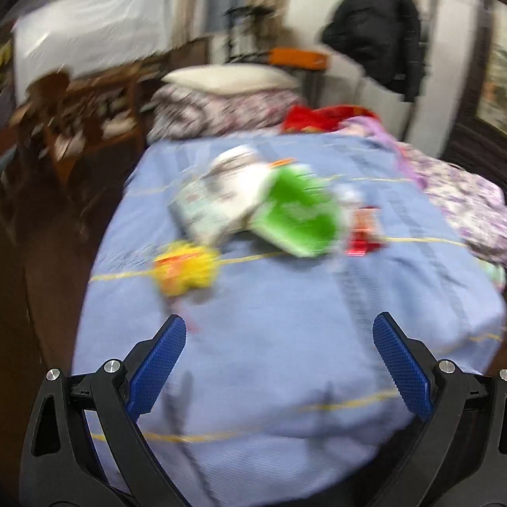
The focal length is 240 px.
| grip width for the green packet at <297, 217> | 0.075 m |
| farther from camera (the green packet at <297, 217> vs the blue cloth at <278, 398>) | the green packet |
